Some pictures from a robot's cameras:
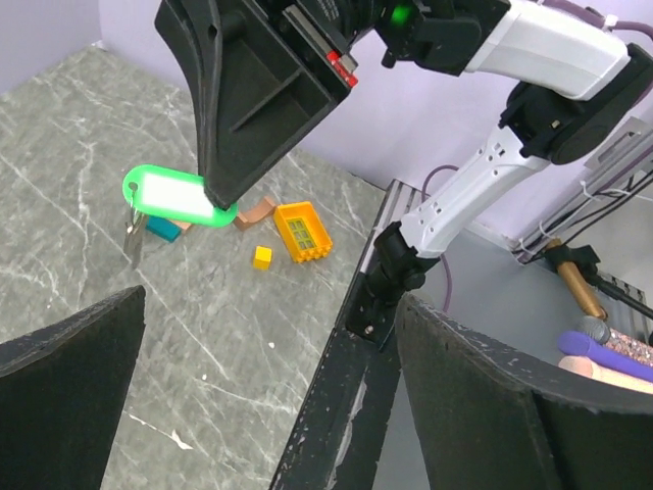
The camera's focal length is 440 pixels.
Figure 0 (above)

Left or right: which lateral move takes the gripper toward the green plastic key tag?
left
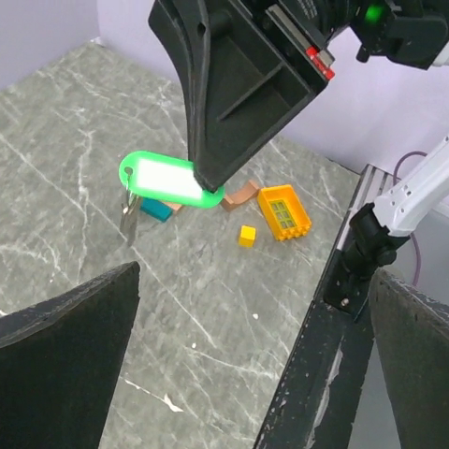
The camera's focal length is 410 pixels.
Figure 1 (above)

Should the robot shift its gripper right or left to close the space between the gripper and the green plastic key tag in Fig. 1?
left
